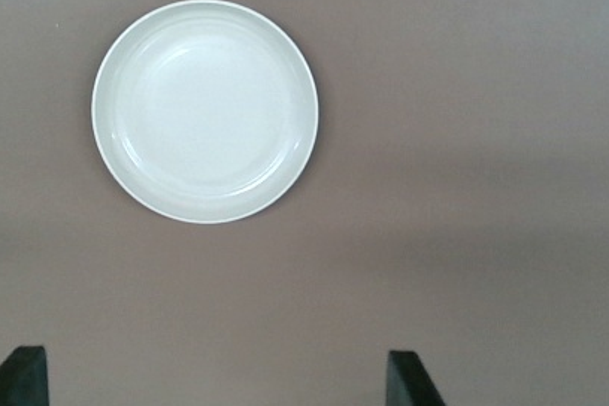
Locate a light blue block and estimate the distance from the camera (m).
Not in the image.
Which ways, and how much each, should the gripper shift so its fingertips land on the beige plate @ (x=206, y=111), in m? Leave out the unit. Use signs: + is right and down and forward.
[-0.035, -0.055, 0.373]
